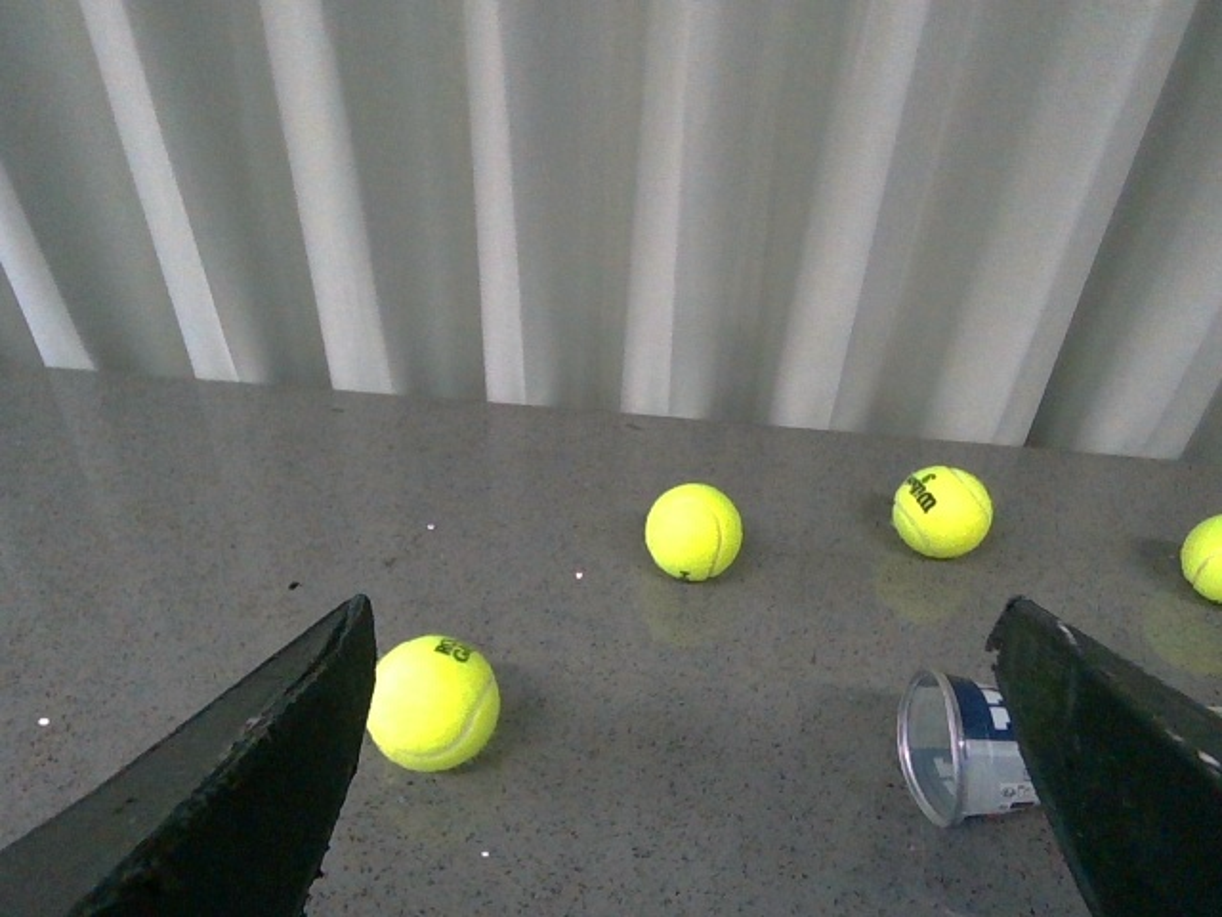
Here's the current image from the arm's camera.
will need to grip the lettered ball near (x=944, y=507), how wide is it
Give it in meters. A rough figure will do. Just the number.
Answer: 0.07
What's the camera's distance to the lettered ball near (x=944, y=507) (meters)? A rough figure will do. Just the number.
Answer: 0.54
